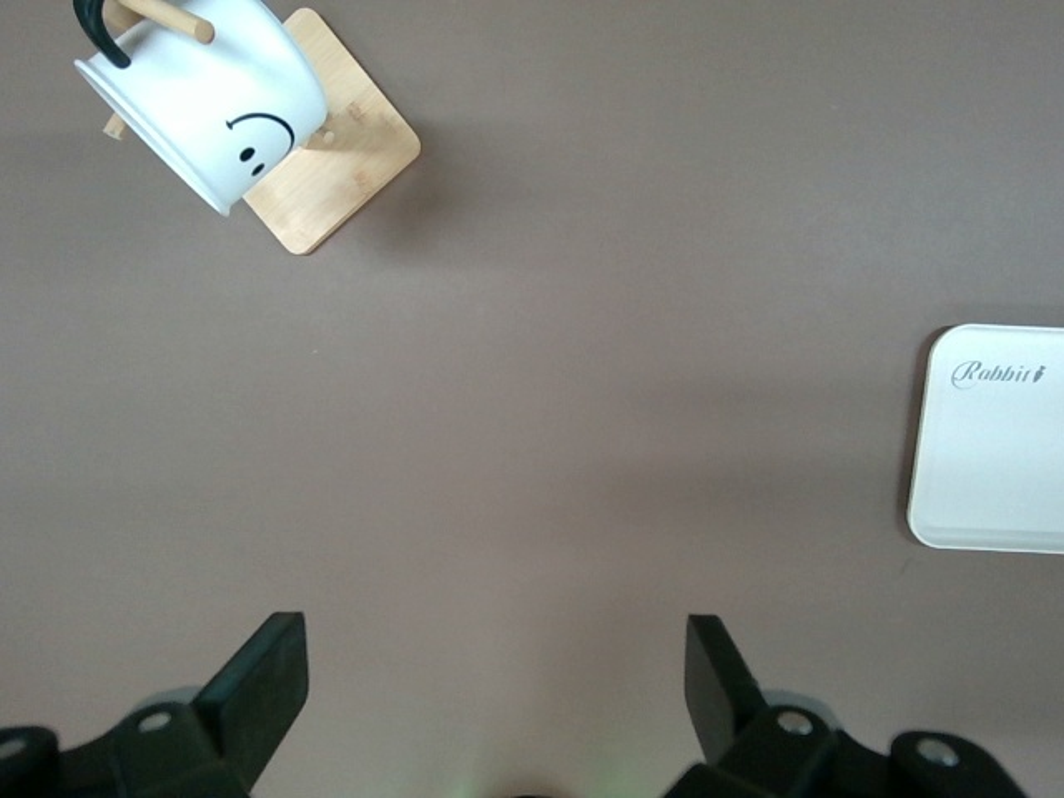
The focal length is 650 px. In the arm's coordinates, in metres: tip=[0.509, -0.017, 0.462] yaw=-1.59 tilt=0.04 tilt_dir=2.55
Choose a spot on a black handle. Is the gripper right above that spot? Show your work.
Black handle: pixel (97, 37)
Going straight down, the gripper lands at: (536, 413)
Error right in the picture ≈ -0.182 m
Error up in the picture ≈ 0.214 m
Picture right, in the arm's axes = (cos(yaw), sin(yaw)) = (cos(-1.59), sin(-1.59)) = (-0.019, -1.000)
Picture up, in the arm's axes = (-sin(yaw), cos(yaw)) = (1.000, -0.019)
Move = error right × picture right + error up × picture up = -0.182 × (-0.019, -1.000) + 0.214 × (1.000, -0.019) = (0.217, 0.178) m
Goal = tip + move = (0.509, -0.017) + (0.217, 0.178) = (0.726, 0.161) m
Distance to move = √(0.217² + 0.178²) = 0.281 m
Lined up (within 0.02 m)? 0.281 ≥ 0.02, so no
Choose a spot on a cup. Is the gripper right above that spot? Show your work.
Cup: pixel (223, 107)
Going straight down, the gripper lands at: (536, 413)
Error right in the picture ≈ -0.144 m
Error up in the picture ≈ 0.194 m
Picture right, in the arm's axes = (cos(yaw), sin(yaw)) = (cos(-1.59), sin(-1.59)) = (-0.019, -1.000)
Picture up, in the arm's axes = (-sin(yaw), cos(yaw)) = (1.000, -0.019)
Move = error right × picture right + error up × picture up = -0.144 × (-0.019, -1.000) + 0.194 × (1.000, -0.019) = (0.197, 0.140) m
Goal = tip + move = (0.509, -0.017) + (0.197, 0.140) = (0.706, 0.123) m
Distance to move = √(0.197² + 0.140²) = 0.242 m
Lined up (within 0.02 m)? 0.242 ≥ 0.02, so no
